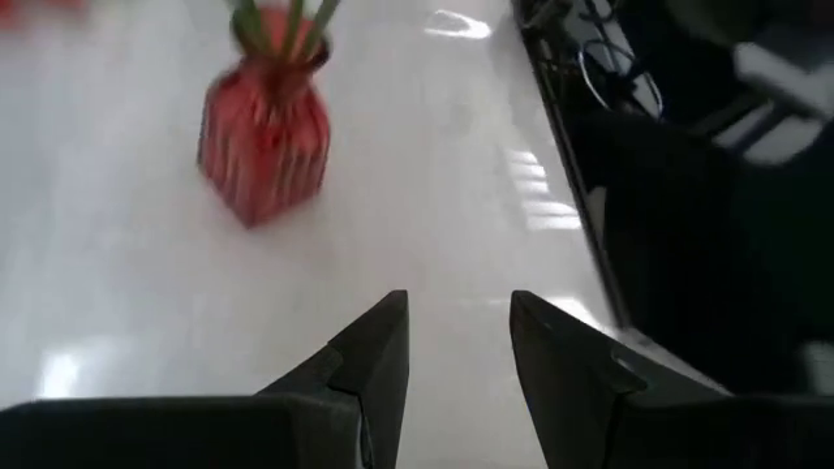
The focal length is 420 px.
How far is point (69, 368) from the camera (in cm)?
17.9
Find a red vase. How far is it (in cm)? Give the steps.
Location: (265, 137)
Edge pixels: (203, 123), (327, 123)
Size in pixels = 327 - 203 = 124 px
Real size: about 5.6 cm
Depth = focal length * real size / size in pixels = 420 * 5.6 / 124 = 19.0 cm
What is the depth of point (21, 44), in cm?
22.3
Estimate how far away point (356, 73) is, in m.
0.315
